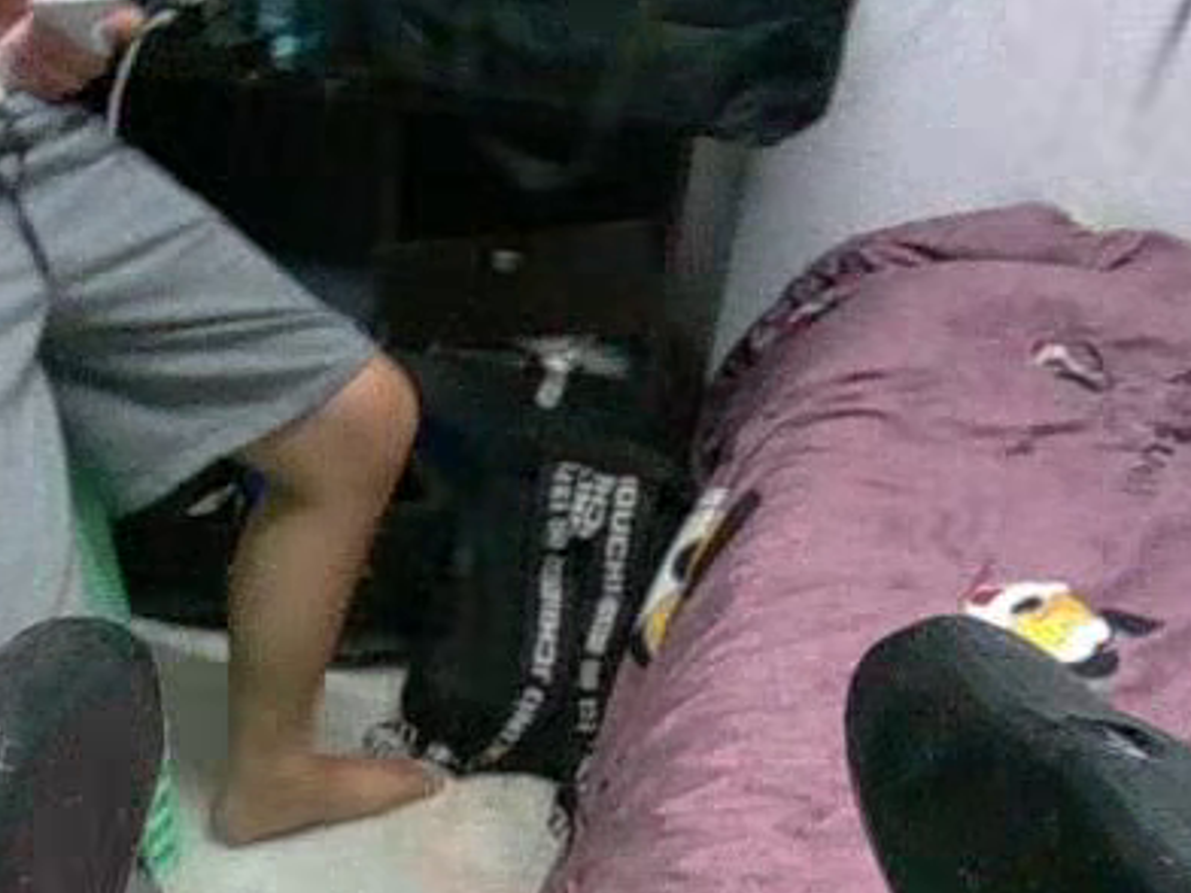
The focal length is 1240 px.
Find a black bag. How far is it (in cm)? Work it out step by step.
Position in the image: (554, 454)
Edges: (542, 772), (549, 341)
Apparent size = √((549 - 542)² + (772 - 341)²) = 431 px
Actual size ≈ 44.0 cm
Distance from the camera = focal length · actual size / apparent size = 1240 · 44.0 / 431 = 126.6 cm
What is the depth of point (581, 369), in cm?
118.3
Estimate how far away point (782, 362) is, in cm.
120.5
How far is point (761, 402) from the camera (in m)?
1.151
